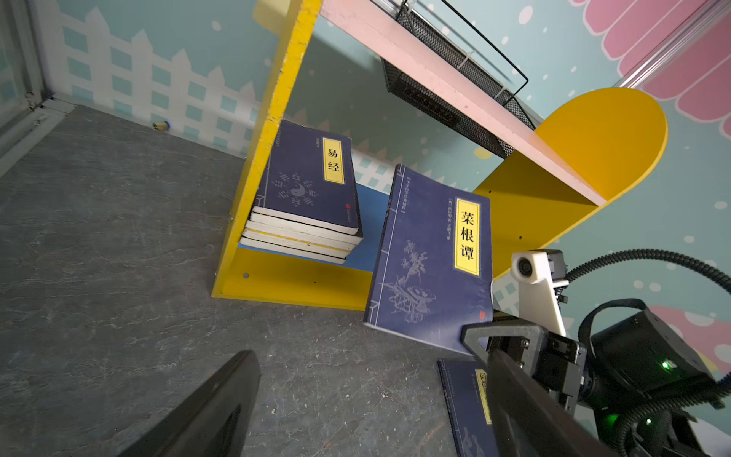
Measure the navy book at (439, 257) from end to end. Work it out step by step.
True size ≈ 18.2 cm
Opposite edges: (422, 341), (455, 188)
Apparent size = √((455 − 422)² + (341 − 188)²) = 157 px
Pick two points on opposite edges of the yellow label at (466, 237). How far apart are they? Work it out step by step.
True size ≈ 8.9 cm
Opposite edges: (466, 200), (466, 271)
Apparent size = 271 − 200 = 71 px
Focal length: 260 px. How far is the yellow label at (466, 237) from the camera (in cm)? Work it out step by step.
Distance = focal length × true size ÷ apparent size = 260 × 8.9 ÷ 71 = 32.6 cm
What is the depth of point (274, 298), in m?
0.44
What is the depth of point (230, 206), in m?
0.51
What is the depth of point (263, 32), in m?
0.49
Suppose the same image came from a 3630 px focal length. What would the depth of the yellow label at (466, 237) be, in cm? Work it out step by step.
Distance = focal length × true size ÷ apparent size = 3630 × 8.9 ÷ 71 = 455.0 cm
